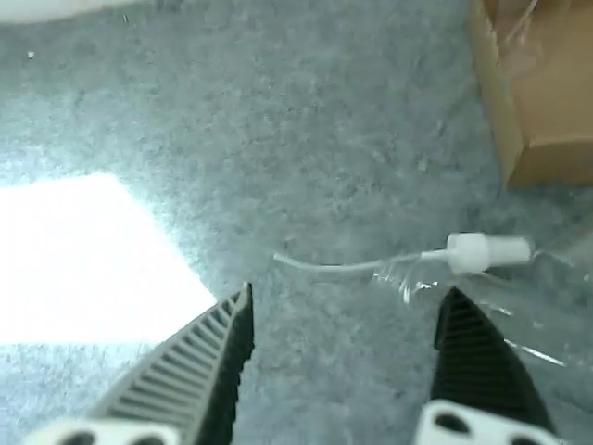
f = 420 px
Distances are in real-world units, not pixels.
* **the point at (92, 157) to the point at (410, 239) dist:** 253mm.
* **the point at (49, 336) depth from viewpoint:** 295mm.
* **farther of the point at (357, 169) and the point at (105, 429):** The point at (357, 169).
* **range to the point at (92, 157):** 335mm.
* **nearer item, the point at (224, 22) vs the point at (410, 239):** The point at (410, 239).
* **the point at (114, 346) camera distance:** 280mm.
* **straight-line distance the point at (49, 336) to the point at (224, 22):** 276mm.
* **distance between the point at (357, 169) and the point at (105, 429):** 229mm.
